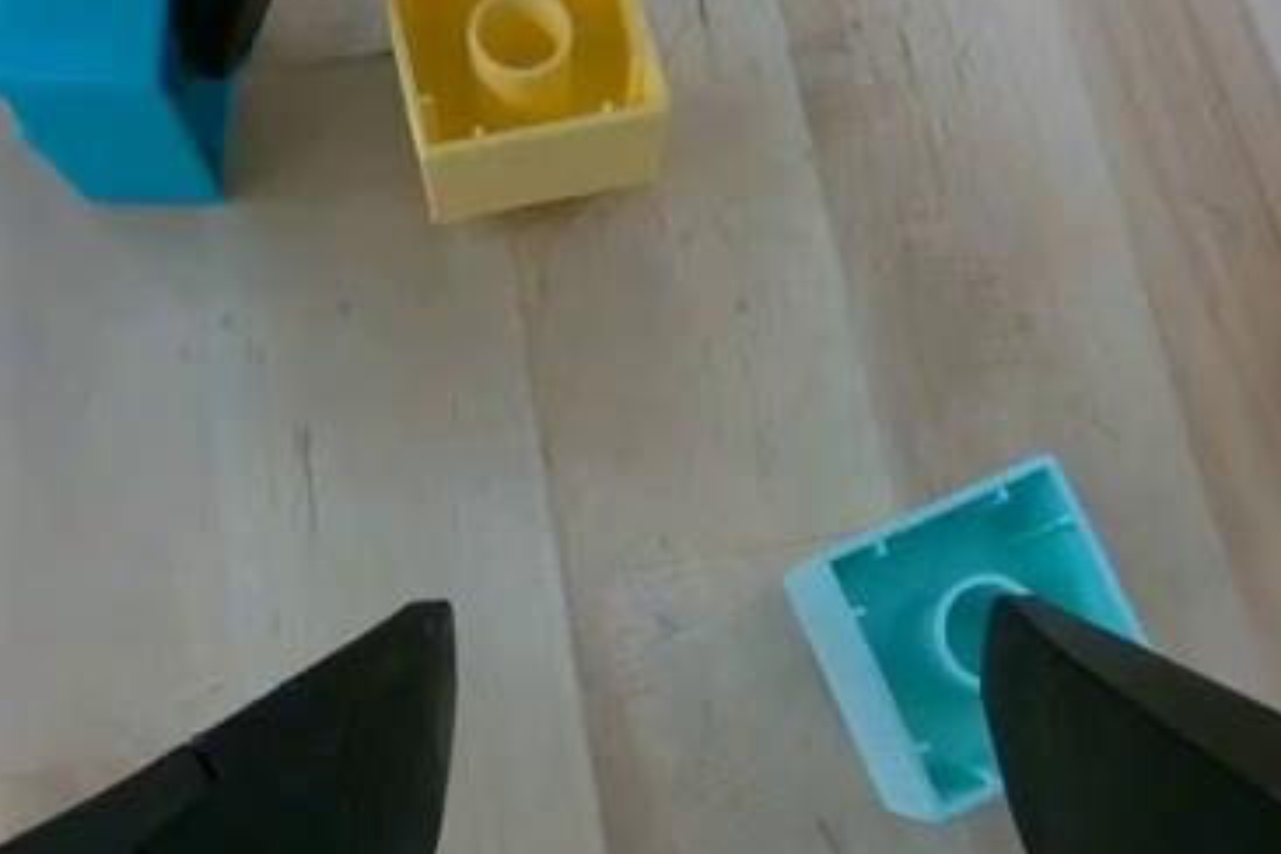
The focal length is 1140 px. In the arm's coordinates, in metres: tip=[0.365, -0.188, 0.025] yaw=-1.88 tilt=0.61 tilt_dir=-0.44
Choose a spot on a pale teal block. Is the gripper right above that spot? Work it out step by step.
Pale teal block: pixel (950, 638)
Spot straight below the gripper: (680, 667)
Error right in the image ≈ 0.029 m
Error up in the image ≈ 0.002 m
Image right, in the arm's axes = (cos(yaw), sin(yaw)) = (cos(-1.88), sin(-1.88)) = (-0.304, -0.953)
Image up, in the arm's axes = (-sin(yaw), cos(yaw)) = (0.953, -0.304)
Move = error right × image right + error up × image up = 0.029 × (-0.304, -0.953) + 0.002 × (0.953, -0.304) = (-0.007, -0.028) m
Goal = tip + move = (0.365, -0.188) + (-0.007, -0.028) = (0.358, -0.216) m
Distance to move = √((-0.007)² + (-0.028)²) = 0.029 m
Lined up (within 0.02 m)? 0.029 ≥ 0.02, so no
